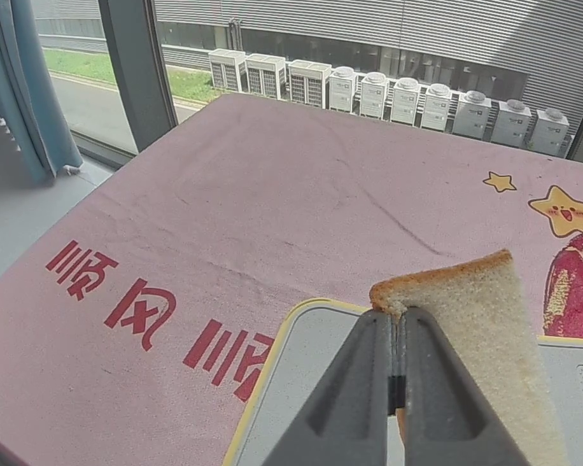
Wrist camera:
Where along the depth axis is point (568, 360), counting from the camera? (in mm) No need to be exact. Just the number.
180
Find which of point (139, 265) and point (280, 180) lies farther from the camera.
point (280, 180)
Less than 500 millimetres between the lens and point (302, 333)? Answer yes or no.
yes
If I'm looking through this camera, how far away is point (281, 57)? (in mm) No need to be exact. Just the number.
841
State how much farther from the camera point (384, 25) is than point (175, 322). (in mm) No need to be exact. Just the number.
388
